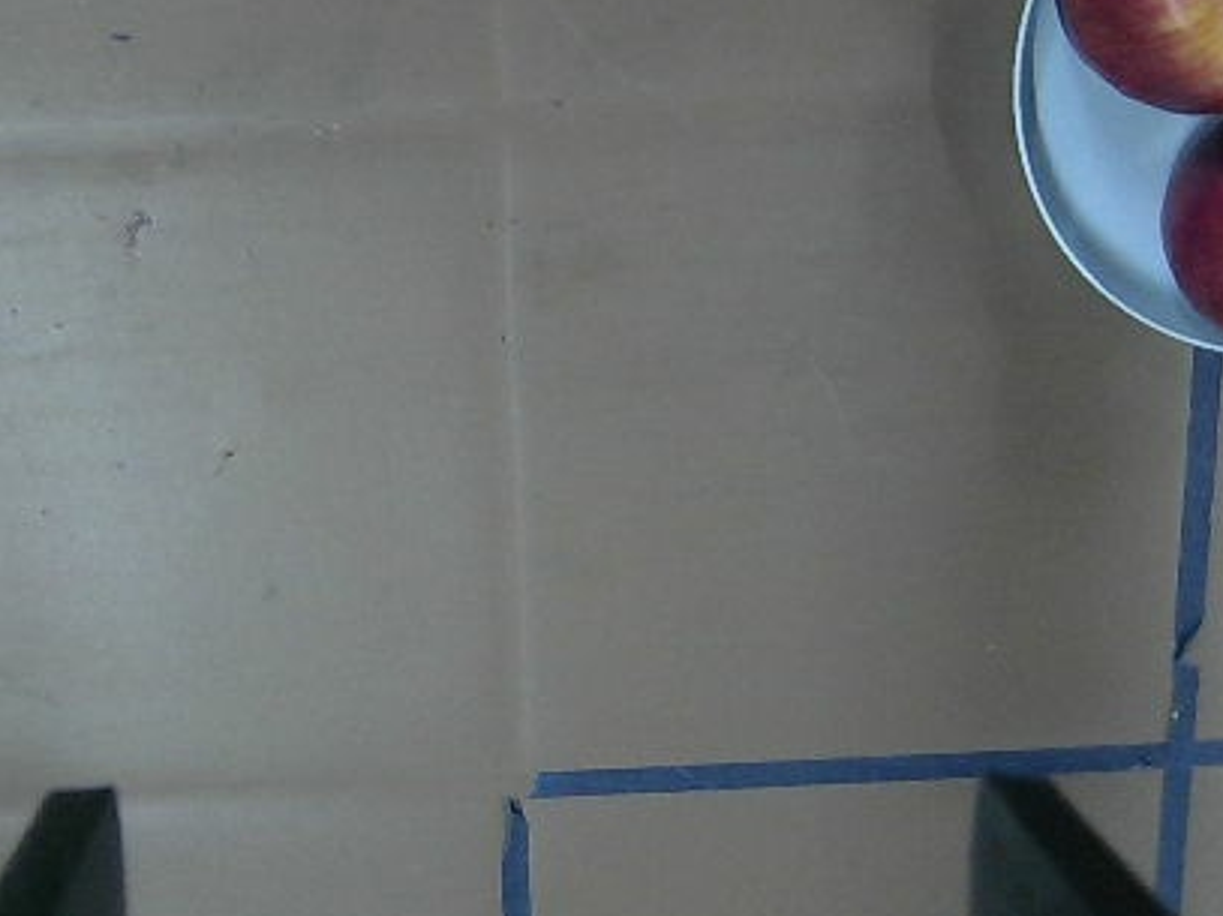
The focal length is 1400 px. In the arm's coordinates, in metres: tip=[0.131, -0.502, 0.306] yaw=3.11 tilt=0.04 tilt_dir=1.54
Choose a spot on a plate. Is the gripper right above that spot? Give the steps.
Plate: pixel (1101, 148)
Spot straight below the gripper: (479, 362)
Gap right in the image ~ 0.195 m
Gap up in the image ~ 0.066 m
Image right, in the arm's axes = (cos(yaw), sin(yaw)) = (cos(3.11), sin(3.11)) = (-1.000, 0.032)
Image up, in the arm's axes = (-sin(yaw), cos(yaw)) = (-0.032, -1.000)
Move = gap right * image right + gap up * image up = 0.195 * (-1.000, 0.032) + 0.066 * (-0.032, -1.000) = (-0.197, -0.060) m
Target = tip + move = (0.131, -0.502) + (-0.197, -0.060) = (-0.066, -0.562) m
Distance to move = sqrt((-0.197)**2 + (-0.060)**2) = 0.206 m
Lined up (within 0.02 m)? 0.206 >= 0.02, so no
